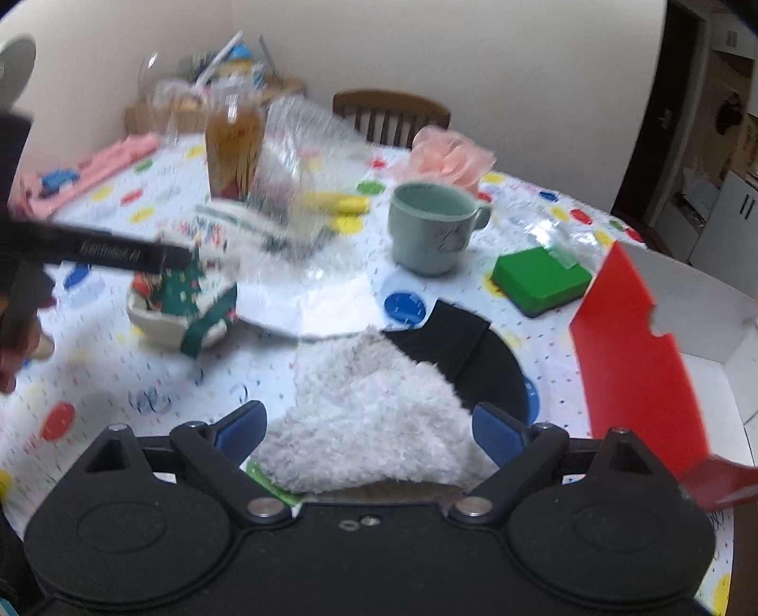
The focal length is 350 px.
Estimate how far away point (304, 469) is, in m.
0.181
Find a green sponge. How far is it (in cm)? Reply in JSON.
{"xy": [539, 280], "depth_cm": 32.2}
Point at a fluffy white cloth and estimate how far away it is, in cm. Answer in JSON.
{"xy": [374, 421], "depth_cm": 18.5}
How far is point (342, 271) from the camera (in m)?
0.347
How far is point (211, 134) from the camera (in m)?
0.297
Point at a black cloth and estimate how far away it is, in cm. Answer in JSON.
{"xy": [464, 345], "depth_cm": 25.4}
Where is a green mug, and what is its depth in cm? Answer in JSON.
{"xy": [431, 228], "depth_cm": 30.4}
